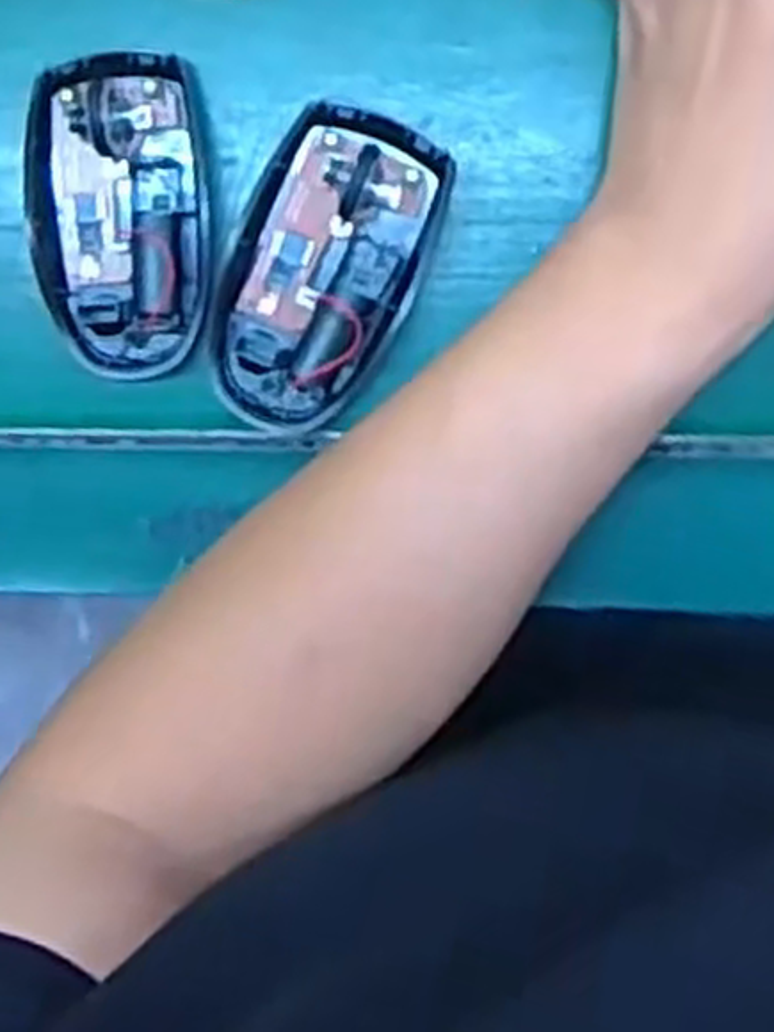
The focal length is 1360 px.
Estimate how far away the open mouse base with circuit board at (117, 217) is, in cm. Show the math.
Endpoints: (119, 53), (117, 379)
Actual size ≈ 10.7 cm
Size in pixels = √((119 - 117)² + (379 - 53)²) = 326 px
Distance = focal length · actual size / size in pixels = 1360 · 10.7 / 326 = 44.6 cm
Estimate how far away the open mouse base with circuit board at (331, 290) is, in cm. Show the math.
Endpoints: (390, 119), (264, 433)
Actual size ≈ 10.8 cm
Size in pixels = √((390 - 264)² + (433 - 119)²) = 338 px
Distance = focal length · actual size / size in pixels = 1360 · 10.8 / 338 = 43.5 cm
